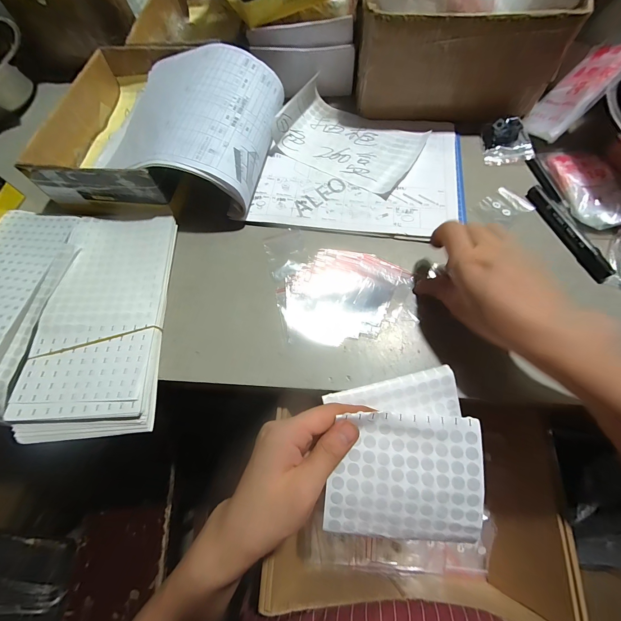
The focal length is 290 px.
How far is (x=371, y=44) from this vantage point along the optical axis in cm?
36.2

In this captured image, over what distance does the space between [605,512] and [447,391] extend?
22.22 inches

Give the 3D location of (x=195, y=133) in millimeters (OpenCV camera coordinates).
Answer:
(-132, -202, 326)

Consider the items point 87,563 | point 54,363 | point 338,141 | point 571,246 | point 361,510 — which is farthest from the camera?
point 87,563

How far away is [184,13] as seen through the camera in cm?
57.6

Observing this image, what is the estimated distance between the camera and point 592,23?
1.425 ft

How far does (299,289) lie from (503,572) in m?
0.393

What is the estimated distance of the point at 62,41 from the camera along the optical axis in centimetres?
48.7

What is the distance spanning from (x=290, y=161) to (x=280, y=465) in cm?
38.6

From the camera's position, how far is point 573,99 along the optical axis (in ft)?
1.199

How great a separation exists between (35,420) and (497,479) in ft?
1.666

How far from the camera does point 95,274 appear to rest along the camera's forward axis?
1.094 feet

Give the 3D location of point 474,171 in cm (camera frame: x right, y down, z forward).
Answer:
(22.4, -19.1, 39.4)

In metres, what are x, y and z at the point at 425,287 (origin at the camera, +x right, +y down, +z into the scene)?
(0.132, -0.027, 0.332)

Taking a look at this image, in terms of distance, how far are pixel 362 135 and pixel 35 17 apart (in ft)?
1.873

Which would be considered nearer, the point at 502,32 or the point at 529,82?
the point at 502,32

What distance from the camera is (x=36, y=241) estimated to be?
357mm

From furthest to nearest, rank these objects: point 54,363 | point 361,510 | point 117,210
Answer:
point 117,210 > point 54,363 > point 361,510

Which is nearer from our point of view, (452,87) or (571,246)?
(571,246)

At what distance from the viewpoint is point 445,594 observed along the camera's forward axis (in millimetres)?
292

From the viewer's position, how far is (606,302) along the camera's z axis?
31.1cm

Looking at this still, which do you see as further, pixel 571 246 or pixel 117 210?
pixel 117 210

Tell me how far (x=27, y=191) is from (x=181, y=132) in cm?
28.2
